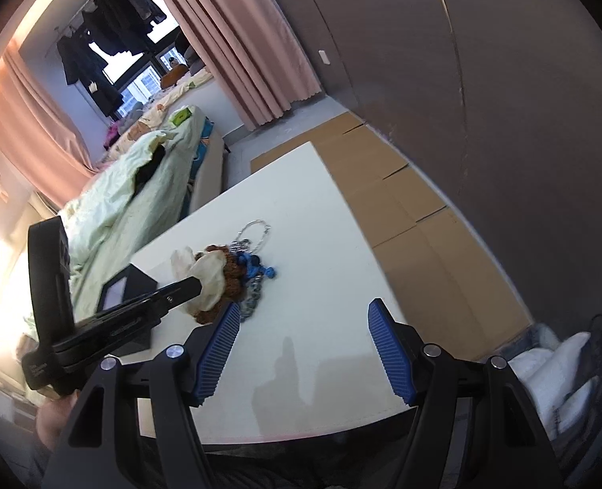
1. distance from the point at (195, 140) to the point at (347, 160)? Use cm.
They're about 78.5 centimetres apart.
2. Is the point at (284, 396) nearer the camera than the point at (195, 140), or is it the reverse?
The point at (284, 396), I think.
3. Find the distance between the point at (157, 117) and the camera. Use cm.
143.5 centimetres, roughly.
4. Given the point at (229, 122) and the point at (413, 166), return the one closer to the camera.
The point at (413, 166), by the look of it.
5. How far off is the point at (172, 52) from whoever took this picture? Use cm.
172.0 centimetres or so.
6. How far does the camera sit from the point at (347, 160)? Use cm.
Roughly 103.7 centimetres from the viewpoint.
